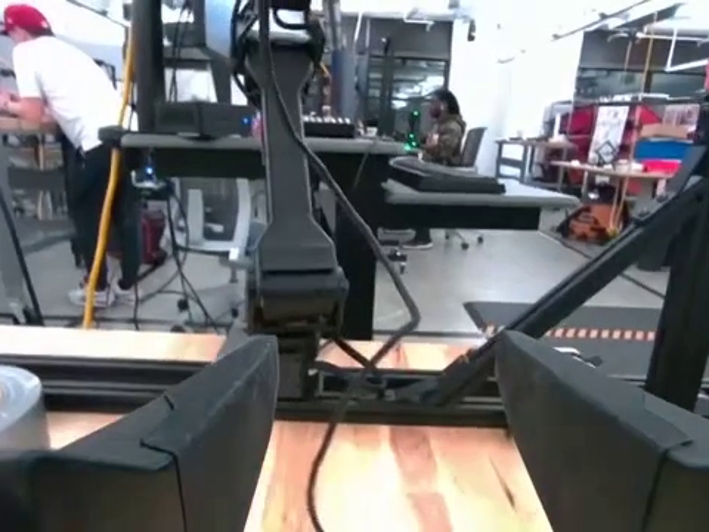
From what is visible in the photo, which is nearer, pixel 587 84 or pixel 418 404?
pixel 418 404

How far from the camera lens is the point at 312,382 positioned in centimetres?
44.9

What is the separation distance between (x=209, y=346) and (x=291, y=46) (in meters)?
0.339

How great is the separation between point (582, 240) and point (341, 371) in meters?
5.027

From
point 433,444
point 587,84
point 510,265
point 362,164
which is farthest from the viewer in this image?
point 587,84

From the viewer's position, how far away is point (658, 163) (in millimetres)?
4278

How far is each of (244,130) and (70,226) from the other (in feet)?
7.241

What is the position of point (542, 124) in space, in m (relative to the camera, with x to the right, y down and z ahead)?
(1.988, -1.488, 5.062)

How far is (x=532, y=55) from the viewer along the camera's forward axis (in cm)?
493.6

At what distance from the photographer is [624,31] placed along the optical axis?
4731 mm

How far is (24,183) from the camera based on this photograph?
8.199 ft

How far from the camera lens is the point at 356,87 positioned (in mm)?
1260

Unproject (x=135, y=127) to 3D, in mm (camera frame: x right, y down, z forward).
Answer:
(-361, -227, 781)

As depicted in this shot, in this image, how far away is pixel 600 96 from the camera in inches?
194.54

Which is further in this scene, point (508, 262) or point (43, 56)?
point (508, 262)

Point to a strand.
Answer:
(325, 445)

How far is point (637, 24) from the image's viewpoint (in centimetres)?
474.1

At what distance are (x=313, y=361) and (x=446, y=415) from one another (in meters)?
0.133
